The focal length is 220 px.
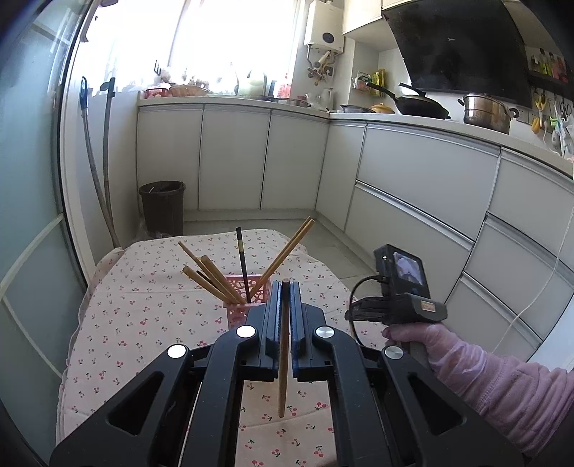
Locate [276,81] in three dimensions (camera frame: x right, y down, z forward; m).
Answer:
(-0.094, -1.311, 1.568)

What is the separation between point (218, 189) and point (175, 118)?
1.722ft

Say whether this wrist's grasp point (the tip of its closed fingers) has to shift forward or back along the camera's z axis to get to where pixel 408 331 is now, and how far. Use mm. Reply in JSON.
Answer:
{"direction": "forward", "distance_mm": 81}

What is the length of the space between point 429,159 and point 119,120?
1.36m

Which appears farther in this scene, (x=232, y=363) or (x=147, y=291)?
(x=147, y=291)

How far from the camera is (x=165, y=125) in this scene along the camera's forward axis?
101.5cm

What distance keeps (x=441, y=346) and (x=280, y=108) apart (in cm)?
137.0

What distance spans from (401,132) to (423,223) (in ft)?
1.35

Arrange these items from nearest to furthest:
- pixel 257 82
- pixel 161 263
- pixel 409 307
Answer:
pixel 409 307 < pixel 161 263 < pixel 257 82

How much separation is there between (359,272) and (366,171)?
52.8 centimetres

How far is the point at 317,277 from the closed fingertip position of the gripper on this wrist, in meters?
0.44

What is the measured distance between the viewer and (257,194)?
141.7 centimetres

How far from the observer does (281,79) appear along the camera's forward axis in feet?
5.32

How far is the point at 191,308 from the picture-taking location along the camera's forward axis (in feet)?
1.32

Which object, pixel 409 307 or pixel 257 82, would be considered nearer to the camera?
pixel 409 307

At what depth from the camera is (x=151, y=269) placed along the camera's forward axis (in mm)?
478

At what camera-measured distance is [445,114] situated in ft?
2.74

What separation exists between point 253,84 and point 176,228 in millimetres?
1213

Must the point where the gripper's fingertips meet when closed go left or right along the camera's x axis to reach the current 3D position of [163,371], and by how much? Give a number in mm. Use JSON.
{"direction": "left", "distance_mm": 36}

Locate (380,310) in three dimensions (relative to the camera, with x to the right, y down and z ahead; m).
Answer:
(0.114, 0.093, 0.244)

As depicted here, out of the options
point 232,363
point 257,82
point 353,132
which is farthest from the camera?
point 257,82

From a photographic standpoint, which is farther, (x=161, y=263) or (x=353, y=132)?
(x=353, y=132)

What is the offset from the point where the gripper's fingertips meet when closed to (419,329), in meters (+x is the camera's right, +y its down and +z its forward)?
(0.154, 0.075, 0.075)

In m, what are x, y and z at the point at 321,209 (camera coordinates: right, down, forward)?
(0.239, -0.178, 1.532)

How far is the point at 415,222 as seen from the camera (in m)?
0.80

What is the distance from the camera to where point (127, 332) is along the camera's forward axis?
0.991ft

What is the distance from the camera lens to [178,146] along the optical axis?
109.9cm
